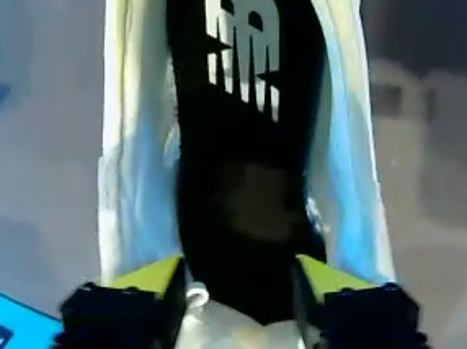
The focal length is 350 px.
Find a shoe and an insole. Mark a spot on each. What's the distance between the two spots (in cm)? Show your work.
Shoe: at (239, 159), depth: about 14.7 cm
Insole: at (247, 43), depth: about 13.0 cm
Gap in the image plane: about 4.6 cm
Depth gap = 14.7 - 13.0 = 1.7 cm
Distance = sqrt(gap in the image plane^2 + depth gap^2) = sqrt(4.6^2 + 1.7^2) = 4.9 cm
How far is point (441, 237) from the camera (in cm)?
18.9
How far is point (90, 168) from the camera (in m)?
0.217
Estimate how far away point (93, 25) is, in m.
0.180
